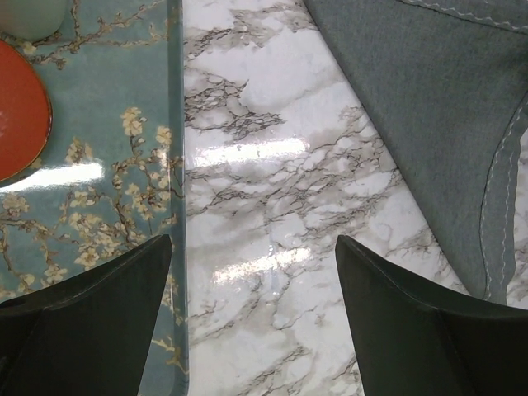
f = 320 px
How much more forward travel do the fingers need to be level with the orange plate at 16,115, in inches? Looking down the gripper's axis, the fingertips are behind the orange plate at 16,115 by 4.8 inches.
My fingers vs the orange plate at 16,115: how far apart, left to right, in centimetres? The side-to-side move that centers the gripper on the orange plate at 16,115 is 18.1 centimetres to the left.
